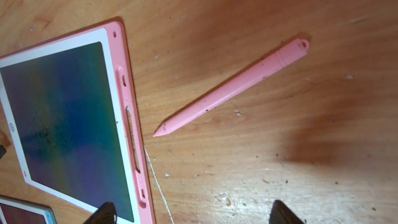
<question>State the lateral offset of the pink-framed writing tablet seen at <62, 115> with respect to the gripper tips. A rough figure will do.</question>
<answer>Left by 16 cm.</answer>
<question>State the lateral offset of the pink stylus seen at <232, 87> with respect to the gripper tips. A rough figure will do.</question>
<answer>Right by 2 cm.</answer>
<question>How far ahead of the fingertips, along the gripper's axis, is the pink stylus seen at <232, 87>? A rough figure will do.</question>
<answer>~5 cm.</answer>
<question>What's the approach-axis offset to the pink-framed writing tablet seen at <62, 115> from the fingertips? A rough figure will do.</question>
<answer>~13 cm.</answer>
